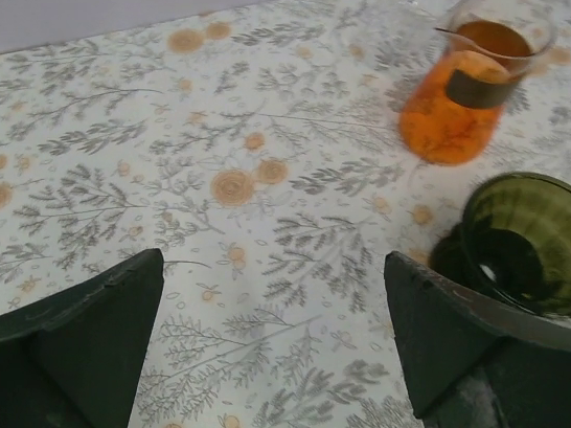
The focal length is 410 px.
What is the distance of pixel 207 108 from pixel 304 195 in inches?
5.59

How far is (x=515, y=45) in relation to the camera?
326 millimetres

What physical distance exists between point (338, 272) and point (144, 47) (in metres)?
0.334

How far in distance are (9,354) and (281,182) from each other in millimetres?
327

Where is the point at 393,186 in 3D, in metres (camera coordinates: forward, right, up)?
(0.385, 0.101, 0.026)

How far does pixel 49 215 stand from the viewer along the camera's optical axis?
1.201ft

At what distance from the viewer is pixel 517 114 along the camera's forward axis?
42.5cm

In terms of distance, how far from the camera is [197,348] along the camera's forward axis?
1.047ft

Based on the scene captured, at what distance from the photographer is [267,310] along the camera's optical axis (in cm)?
33.3

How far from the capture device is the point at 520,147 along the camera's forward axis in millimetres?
408

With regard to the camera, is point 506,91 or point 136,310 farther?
point 506,91

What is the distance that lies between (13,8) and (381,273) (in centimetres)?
45.6

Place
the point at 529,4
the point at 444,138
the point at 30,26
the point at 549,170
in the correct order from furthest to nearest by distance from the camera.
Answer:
1. the point at 529,4
2. the point at 30,26
3. the point at 549,170
4. the point at 444,138

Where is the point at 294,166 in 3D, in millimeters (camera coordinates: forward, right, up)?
(392, 8, 45)

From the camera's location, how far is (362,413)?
0.302 metres

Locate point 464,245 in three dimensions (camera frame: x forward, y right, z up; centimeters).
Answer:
(27.3, 11.9, -2.1)

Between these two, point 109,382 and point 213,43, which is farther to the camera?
point 213,43

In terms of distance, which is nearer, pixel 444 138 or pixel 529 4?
pixel 444 138

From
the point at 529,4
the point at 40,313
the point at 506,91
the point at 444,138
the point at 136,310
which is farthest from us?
the point at 529,4

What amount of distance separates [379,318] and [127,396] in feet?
0.822

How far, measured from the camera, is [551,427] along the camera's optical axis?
6.3cm

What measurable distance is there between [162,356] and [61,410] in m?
0.252

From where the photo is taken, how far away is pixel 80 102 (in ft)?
1.385
